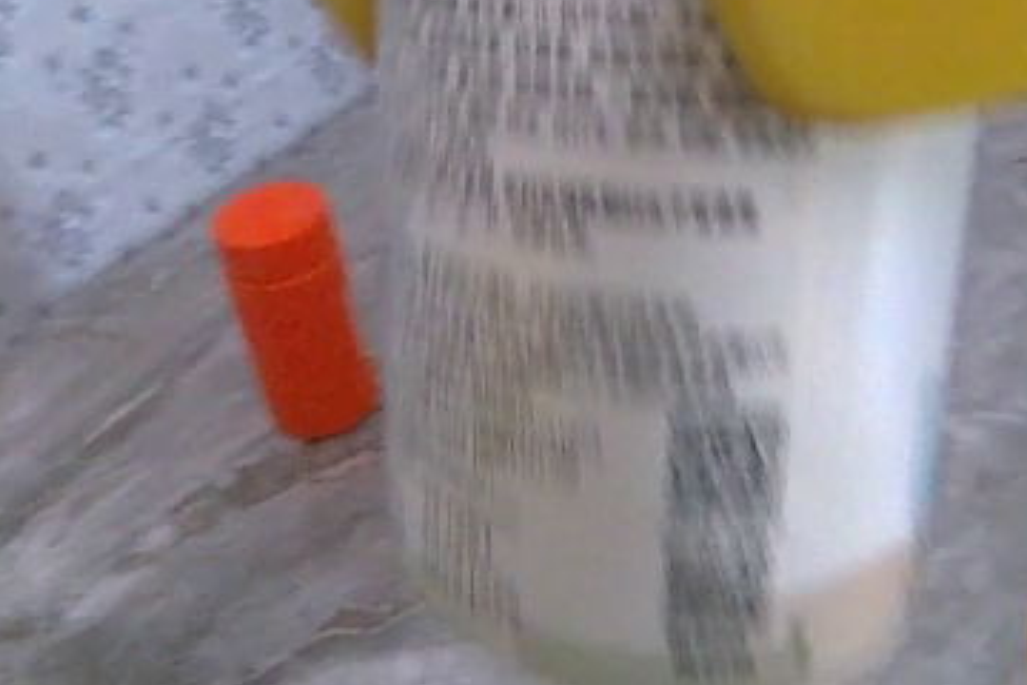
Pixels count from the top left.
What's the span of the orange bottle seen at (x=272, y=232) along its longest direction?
~11.8 centimeters

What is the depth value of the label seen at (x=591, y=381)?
~8.3 centimeters

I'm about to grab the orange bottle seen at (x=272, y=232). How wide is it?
~4.8 centimeters

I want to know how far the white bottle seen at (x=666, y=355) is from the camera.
~8.0 centimeters

